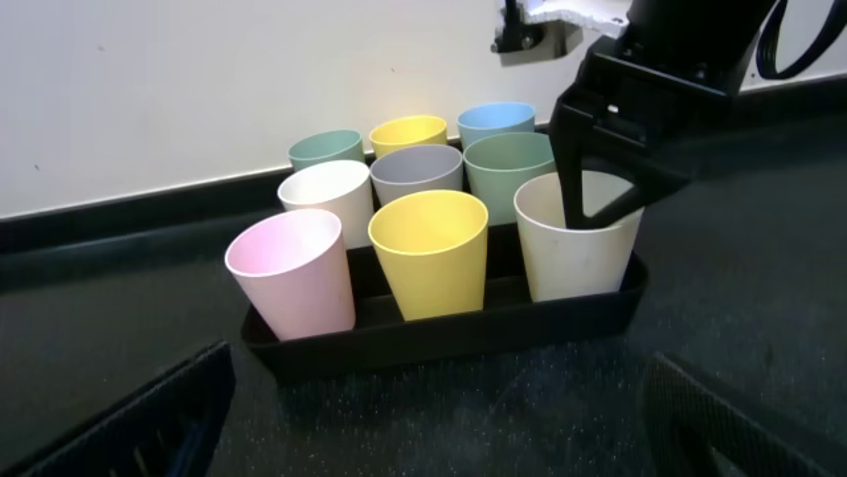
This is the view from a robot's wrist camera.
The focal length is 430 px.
<question>I'd like to know the width of the pink cup at (294, 270). Use millimetres.</question>
<answer>69 mm</answer>
<question>Depth of the pink cup at (294, 270) from the viewer in millimetres?</question>
<answer>255 mm</answer>
<question>Camera-to-black tray range in millimetres?</question>
<answer>276 mm</answer>
<question>How far away from the viewer does the cream cup at (576, 252) sit in millimetres?</question>
<answer>252 mm</answer>
